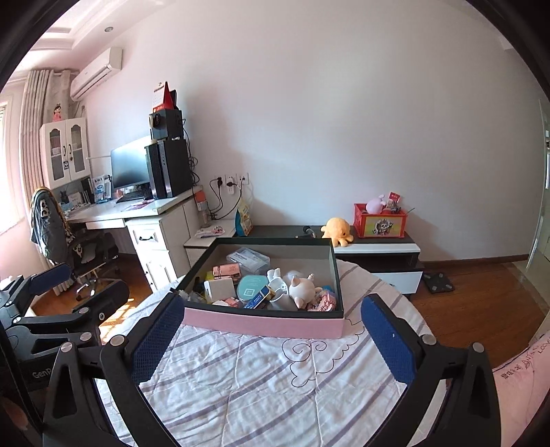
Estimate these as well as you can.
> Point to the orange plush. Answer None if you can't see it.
<338, 229>
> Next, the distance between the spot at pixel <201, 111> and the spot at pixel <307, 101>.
744 millimetres
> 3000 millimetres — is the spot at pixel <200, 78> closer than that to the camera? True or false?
True
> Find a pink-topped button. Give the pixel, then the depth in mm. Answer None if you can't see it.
None
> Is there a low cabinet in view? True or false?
True
